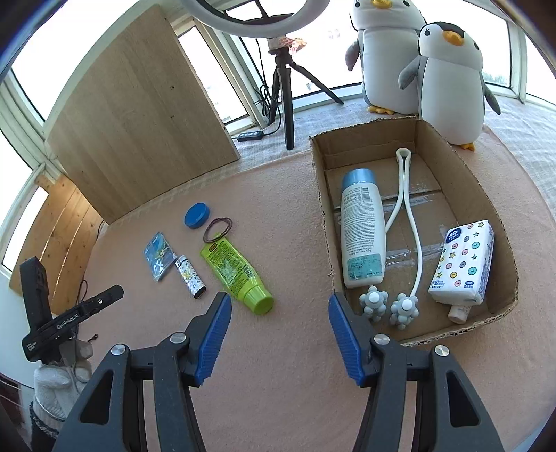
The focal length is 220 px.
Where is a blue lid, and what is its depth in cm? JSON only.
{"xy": [197, 216], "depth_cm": 34.7}
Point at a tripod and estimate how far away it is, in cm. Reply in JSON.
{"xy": [285, 87], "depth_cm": 30.6}
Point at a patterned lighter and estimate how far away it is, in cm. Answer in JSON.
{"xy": [191, 278], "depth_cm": 28.3}
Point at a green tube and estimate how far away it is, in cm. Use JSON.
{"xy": [233, 268], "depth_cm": 26.4}
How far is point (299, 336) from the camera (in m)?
0.20
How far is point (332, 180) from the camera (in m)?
0.28
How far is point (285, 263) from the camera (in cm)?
25.2
